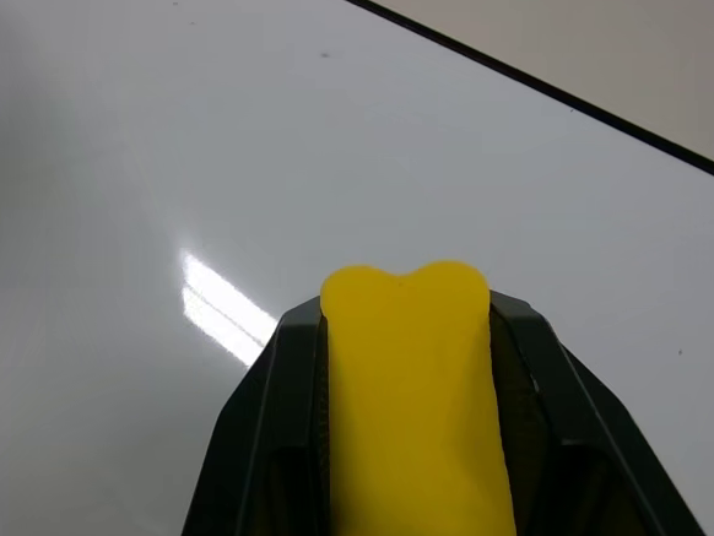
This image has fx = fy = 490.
depth at the yellow eraser at pixel (415, 405)	7.6 cm.
the surface at (487, 507) distance from the yellow eraser at pixel (415, 405)	1.7 cm.
depth at the surface at (487, 507)	6.9 cm.
